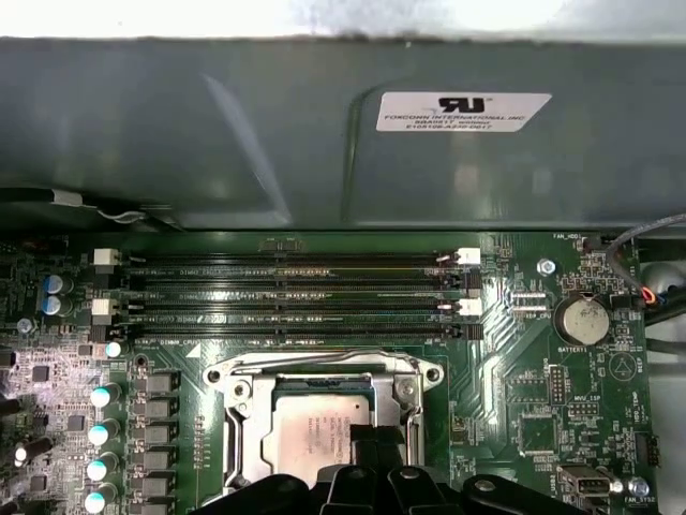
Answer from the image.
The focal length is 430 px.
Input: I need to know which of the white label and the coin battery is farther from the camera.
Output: coin battery
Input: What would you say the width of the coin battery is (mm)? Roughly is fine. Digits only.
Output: 24
